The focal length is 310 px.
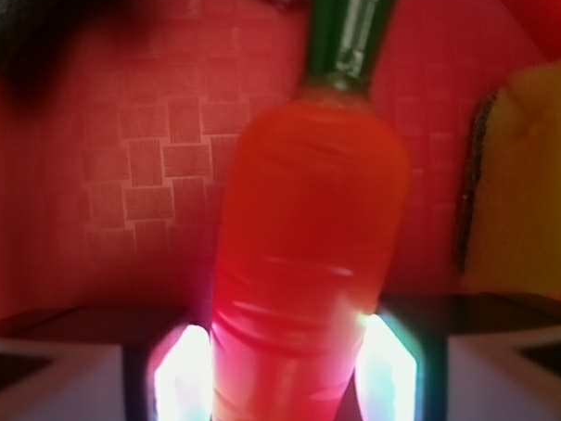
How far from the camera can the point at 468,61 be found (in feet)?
0.228

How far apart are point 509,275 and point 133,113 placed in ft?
0.290

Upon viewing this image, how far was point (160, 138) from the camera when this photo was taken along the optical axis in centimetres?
6.7

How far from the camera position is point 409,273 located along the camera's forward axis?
0.075 metres

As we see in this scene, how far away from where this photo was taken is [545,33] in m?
0.068

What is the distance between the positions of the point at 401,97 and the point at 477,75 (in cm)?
2.0

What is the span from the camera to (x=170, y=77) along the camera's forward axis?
0.066m

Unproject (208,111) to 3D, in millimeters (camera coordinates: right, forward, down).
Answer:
(-16, 68, -22)

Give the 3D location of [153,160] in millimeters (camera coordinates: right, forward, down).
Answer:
(-28, 67, -11)

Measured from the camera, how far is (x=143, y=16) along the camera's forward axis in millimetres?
64

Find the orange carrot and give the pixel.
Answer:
[310, 229]

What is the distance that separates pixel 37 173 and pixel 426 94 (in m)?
0.089

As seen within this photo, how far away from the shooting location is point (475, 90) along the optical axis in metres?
0.071

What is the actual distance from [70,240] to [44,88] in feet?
0.112

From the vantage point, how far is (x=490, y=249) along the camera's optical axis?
0.068m
